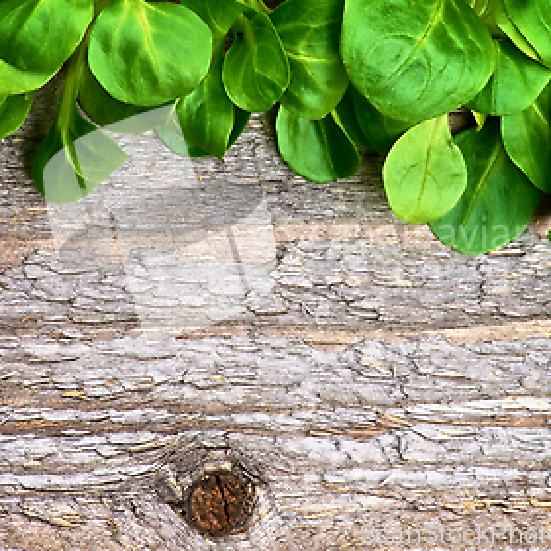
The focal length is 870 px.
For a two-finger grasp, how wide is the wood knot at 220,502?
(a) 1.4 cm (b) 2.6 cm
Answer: a
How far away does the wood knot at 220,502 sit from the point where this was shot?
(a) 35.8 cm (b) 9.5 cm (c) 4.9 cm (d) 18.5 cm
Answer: d
